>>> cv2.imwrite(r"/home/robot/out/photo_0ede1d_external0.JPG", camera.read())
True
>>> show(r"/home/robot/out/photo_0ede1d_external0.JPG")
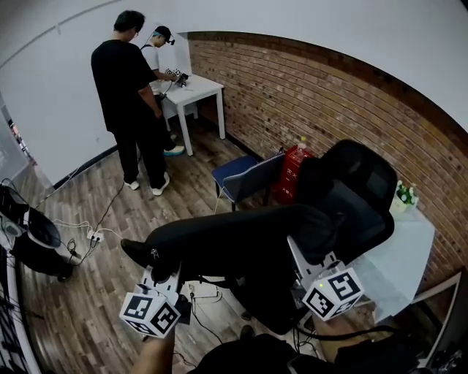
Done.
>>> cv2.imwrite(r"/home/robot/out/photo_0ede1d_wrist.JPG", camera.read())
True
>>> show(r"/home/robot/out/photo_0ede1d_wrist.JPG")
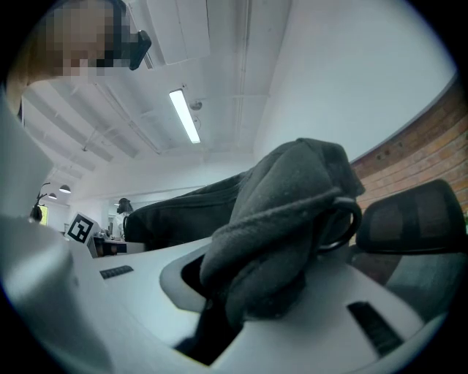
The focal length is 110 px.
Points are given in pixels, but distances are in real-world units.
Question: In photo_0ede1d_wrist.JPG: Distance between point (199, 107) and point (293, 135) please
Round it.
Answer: roughly 5 ft

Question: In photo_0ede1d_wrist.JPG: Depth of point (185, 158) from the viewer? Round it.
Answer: roughly 9 ft

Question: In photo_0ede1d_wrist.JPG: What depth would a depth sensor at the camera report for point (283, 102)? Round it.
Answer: roughly 4 ft

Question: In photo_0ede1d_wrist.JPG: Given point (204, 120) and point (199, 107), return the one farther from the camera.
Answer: point (204, 120)

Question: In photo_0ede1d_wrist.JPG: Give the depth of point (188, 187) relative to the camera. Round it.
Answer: roughly 9 ft

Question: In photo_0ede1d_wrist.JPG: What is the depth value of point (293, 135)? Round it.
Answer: roughly 4 ft

